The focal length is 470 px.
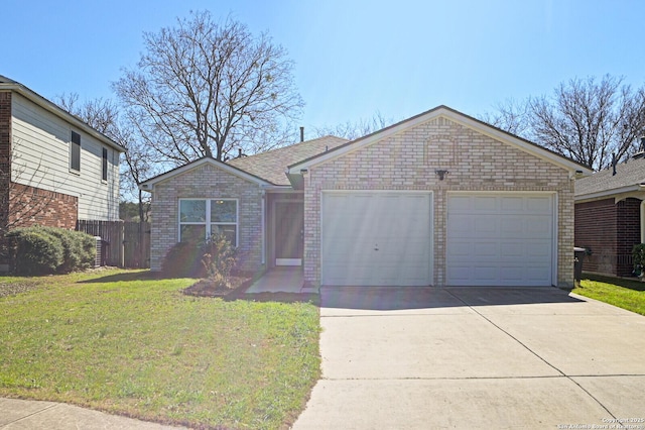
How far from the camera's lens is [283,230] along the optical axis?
16.1 m

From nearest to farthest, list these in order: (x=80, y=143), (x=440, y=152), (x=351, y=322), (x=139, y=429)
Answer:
(x=139, y=429)
(x=351, y=322)
(x=440, y=152)
(x=80, y=143)

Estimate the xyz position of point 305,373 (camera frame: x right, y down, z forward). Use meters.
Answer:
(-0.18, 1.69, 5.03)

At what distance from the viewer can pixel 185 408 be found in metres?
4.07

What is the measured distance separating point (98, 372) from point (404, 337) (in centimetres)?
395

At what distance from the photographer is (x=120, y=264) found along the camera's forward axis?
56.5 feet

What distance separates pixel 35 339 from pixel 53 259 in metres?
8.26

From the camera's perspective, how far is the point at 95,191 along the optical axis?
1988 cm

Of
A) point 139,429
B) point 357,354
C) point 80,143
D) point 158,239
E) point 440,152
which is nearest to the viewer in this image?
point 139,429

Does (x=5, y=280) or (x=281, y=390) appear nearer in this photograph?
(x=281, y=390)

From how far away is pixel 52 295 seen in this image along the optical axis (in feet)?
32.2

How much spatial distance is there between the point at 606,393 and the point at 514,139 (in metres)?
7.57

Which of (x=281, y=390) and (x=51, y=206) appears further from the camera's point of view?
(x=51, y=206)

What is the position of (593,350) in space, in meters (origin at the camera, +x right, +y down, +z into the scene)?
(3.46, 1.73, 6.05)

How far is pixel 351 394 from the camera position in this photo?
4633 millimetres

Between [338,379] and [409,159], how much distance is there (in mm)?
7134

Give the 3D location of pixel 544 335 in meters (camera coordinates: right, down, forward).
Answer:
(3.20, 1.74, 6.82)

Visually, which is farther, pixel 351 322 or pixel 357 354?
pixel 351 322

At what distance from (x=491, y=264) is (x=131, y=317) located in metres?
8.04

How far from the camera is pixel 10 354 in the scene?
17.9 ft

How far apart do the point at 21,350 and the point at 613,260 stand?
49.3ft

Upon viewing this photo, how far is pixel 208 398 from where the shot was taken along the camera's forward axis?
4270mm

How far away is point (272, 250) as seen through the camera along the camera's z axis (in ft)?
52.2
